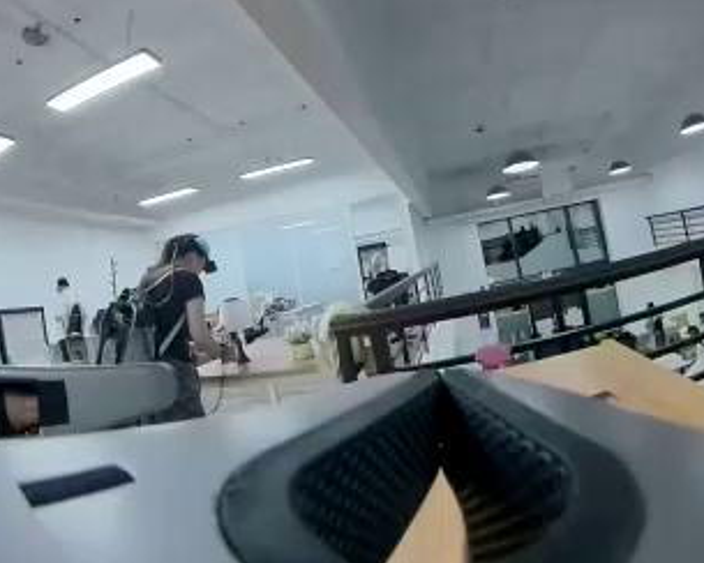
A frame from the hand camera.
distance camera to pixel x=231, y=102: 432 centimetres
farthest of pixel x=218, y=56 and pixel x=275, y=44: pixel x=218, y=56
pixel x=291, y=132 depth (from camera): 536 centimetres
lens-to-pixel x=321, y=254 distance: 584 centimetres
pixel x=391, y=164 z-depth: 332 centimetres
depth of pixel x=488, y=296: 120 centimetres
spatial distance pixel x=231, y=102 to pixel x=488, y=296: 449 centimetres
